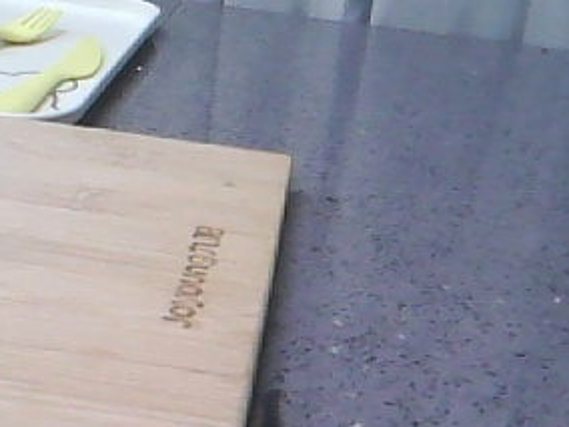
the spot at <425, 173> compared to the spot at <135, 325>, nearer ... spot at <135, 325>
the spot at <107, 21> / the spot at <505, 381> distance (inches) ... 16.5
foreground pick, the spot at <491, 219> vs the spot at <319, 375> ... spot at <319, 375>
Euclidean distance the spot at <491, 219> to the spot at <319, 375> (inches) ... 6.4
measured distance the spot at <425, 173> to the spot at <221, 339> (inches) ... 8.8
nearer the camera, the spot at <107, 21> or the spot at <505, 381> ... spot at <505, 381>
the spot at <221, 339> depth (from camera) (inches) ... 10.9
